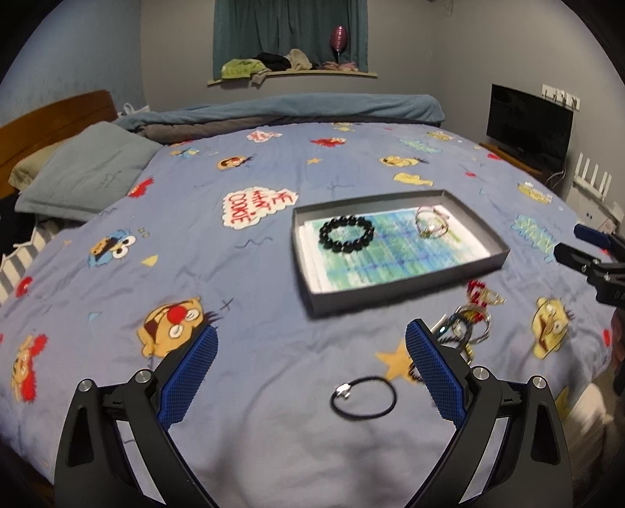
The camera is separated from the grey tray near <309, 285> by 25 cm.
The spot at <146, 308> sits 26 cm from the camera.
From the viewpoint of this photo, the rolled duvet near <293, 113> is 104 cm away.
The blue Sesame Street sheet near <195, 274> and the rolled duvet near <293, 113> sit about 104 cm from each other.
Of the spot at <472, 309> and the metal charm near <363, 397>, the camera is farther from the spot at <472, 309>.
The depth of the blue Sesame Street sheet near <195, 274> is 32 cm.
